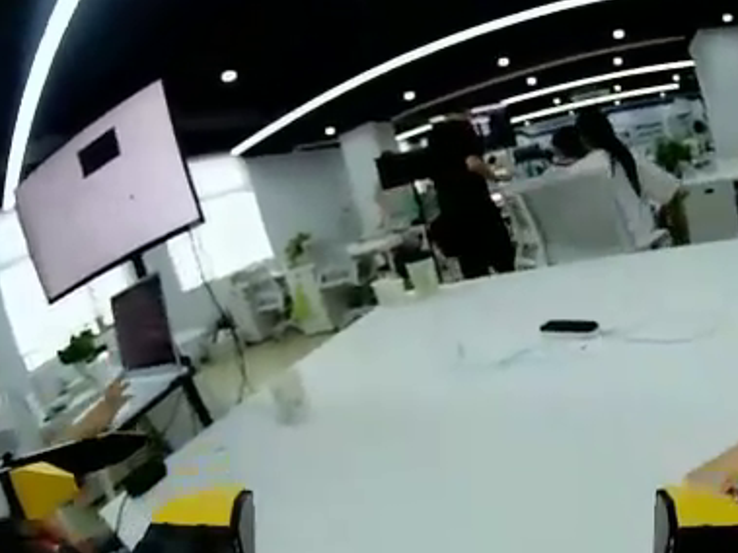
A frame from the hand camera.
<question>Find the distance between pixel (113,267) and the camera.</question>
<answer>0.88 meters</answer>
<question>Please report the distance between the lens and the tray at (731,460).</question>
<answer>0.23 meters</answer>
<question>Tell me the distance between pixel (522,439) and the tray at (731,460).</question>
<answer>0.25 meters</answer>
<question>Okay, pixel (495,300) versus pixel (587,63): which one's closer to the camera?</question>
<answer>pixel (495,300)</answer>
